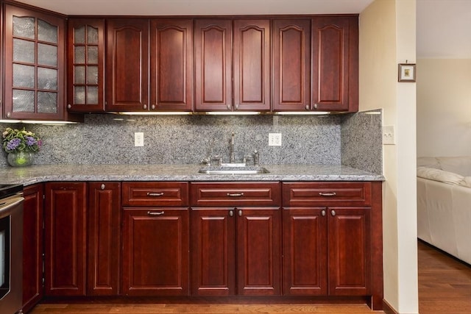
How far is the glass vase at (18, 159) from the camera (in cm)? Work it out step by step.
Endpoints: (7, 160), (33, 158)
Physical size ~ 21.7 cm
Apparent size = sqrt((33 - 7)**2 + (160 - 158)**2) = 26 px
Focal length ~ 310 px
Distance from the camera = focal length * physical size / apparent size = 310 * 21.7 / 26 = 258.7 cm
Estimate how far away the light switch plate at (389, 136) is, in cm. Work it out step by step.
Endpoints: (388, 125), (389, 144)
Physical size ~ 12.6 cm
Apparent size = sqrt((389 - 388)**2 + (144 - 125)**2) = 19 px
Distance from the camera = focal length * physical size / apparent size = 310 * 12.6 / 19 = 205.6 cm
